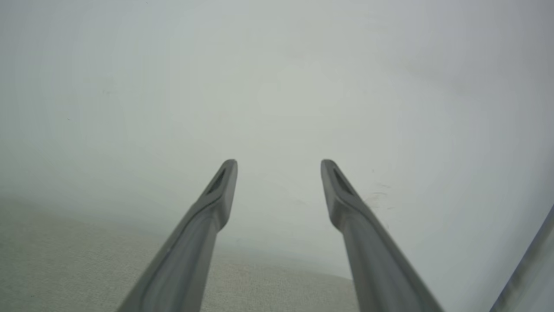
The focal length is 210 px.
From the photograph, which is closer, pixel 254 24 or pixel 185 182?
pixel 254 24

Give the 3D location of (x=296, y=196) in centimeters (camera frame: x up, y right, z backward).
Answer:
(-11.9, 5.9, -57.8)

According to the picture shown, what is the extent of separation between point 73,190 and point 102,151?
0.17m

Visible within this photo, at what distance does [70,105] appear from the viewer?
560 mm

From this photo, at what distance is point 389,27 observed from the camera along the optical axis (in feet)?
1.56

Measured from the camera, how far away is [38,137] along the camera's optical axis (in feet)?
1.93

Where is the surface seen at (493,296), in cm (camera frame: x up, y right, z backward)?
(-47.0, 72.1, -63.6)

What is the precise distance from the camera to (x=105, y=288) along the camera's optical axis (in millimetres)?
287

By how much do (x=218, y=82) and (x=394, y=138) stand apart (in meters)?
0.47

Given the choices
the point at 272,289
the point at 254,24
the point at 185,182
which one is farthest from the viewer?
the point at 185,182

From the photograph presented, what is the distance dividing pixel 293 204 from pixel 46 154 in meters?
0.74

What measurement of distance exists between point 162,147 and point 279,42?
0.41m

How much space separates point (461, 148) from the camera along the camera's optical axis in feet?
1.75

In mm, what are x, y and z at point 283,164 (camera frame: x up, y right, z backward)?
(-29, 22, -561)

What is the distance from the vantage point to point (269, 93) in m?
0.52

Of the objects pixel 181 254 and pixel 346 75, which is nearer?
pixel 181 254

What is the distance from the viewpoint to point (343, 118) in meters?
0.53

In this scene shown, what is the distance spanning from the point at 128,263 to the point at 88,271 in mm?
54

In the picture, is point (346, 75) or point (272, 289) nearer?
point (272, 289)

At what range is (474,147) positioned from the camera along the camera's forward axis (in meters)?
0.53

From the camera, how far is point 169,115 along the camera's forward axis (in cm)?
54.9

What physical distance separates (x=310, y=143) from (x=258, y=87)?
0.627 feet

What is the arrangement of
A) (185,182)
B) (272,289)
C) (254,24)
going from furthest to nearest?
1. (185,182)
2. (254,24)
3. (272,289)
